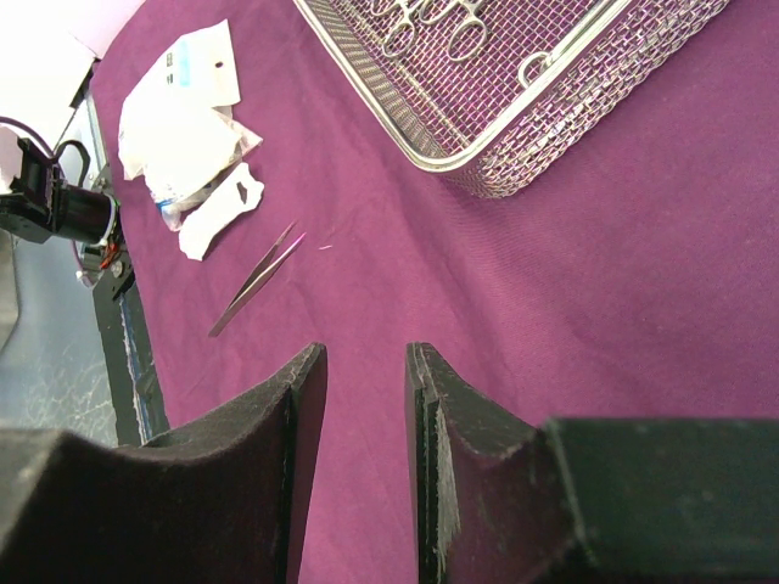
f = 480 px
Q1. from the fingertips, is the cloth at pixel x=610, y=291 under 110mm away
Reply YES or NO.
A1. NO.

